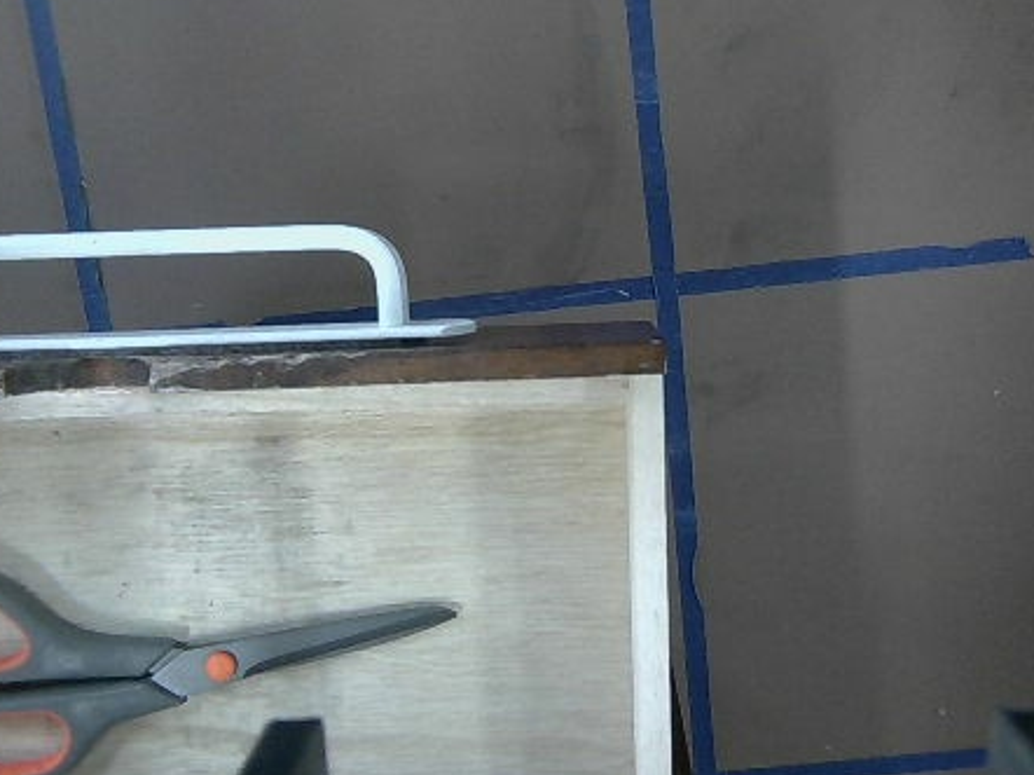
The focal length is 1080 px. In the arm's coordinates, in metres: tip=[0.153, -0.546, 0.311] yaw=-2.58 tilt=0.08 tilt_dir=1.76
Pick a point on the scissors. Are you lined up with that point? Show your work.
Scissors: pixel (31, 698)
Going straight down, the gripper lands at: (625, 448)
Offset right in the image ≈ -0.194 m
Offset up in the image ≈ -0.087 m
Image right, in the arm's axes = (cos(yaw), sin(yaw)) = (cos(-2.58), sin(-2.58)) = (-0.846, -0.533)
Image up, in the arm's axes = (-sin(yaw), cos(yaw)) = (0.533, -0.846)
Move = offset right × image right + offset up × image up = -0.194 × (-0.846, -0.533) + (-0.087) × (0.533, -0.846) = (0.118, 0.177) m
Goal = tip + move = (0.153, -0.546) + (0.118, 0.177) = (0.271, -0.369) m
Length of the move = √(0.118² + 0.177²) = 0.213 m
Lined up (within 0.02 m)? 0.213 ≥ 0.02, so no
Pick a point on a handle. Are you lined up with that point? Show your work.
Handle: pixel (45, 647)
Going straight down, the gripper lands at: (625, 448)
Offset right in the image ≈ -0.189 m
Offset up in the image ≈ -0.070 m
Image right, in the arm's axes = (cos(yaw), sin(yaw)) = (cos(-2.58), sin(-2.58)) = (-0.846, -0.533)
Image up, in the arm's axes = (-sin(yaw), cos(yaw)) = (0.533, -0.846)
Move = offset right × image right + offset up × image up = -0.189 × (-0.846, -0.533) + (-0.070) × (0.533, -0.846) = (0.123, 0.160) m
Goal = tip + move = (0.153, -0.546) + (0.123, 0.160) = (0.276, -0.386) m
Length of the move = √(0.123² + 0.160²) = 0.202 m
Lined up (within 0.02 m)? 0.202 ≥ 0.02, so no
